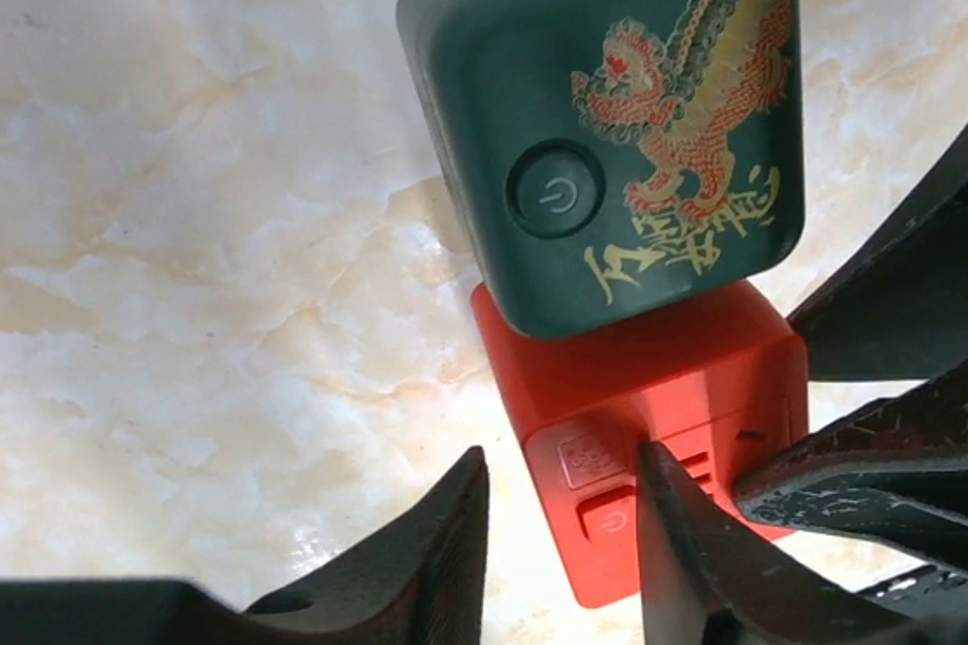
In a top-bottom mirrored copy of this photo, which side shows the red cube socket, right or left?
Right.
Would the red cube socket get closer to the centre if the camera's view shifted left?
No.
